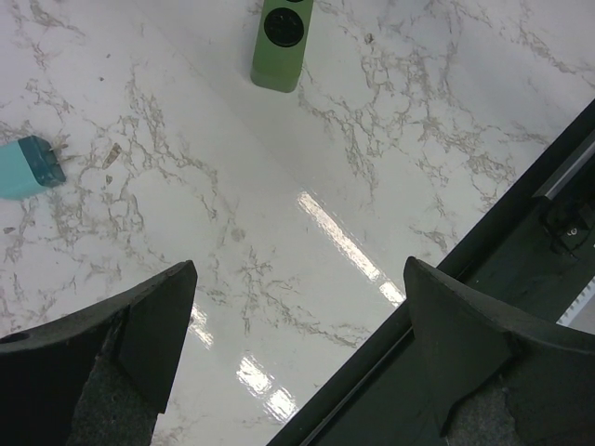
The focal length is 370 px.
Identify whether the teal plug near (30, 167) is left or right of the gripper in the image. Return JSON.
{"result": "left"}
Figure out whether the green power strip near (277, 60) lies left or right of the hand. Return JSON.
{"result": "left"}
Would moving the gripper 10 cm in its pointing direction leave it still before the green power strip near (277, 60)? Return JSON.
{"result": true}
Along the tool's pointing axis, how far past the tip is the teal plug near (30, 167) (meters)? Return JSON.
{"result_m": 0.142}
